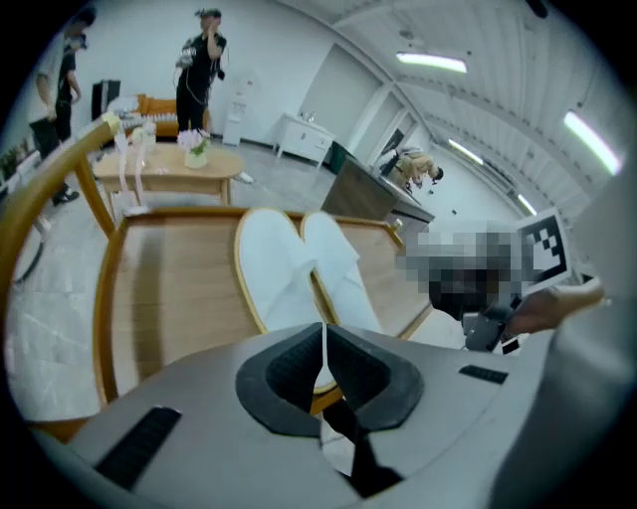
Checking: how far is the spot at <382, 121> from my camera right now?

Roughly 307.0 centimeters from the viewpoint.

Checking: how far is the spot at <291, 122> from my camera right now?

Roughly 207.6 centimeters from the viewpoint.

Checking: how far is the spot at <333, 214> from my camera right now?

Roughly 100.2 centimeters from the viewpoint.

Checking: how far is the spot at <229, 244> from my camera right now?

Roughly 19.6 centimeters from the viewpoint.

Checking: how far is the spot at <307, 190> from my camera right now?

Roughly 203.3 centimeters from the viewpoint.

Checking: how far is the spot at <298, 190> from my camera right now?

Roughly 190.6 centimeters from the viewpoint.

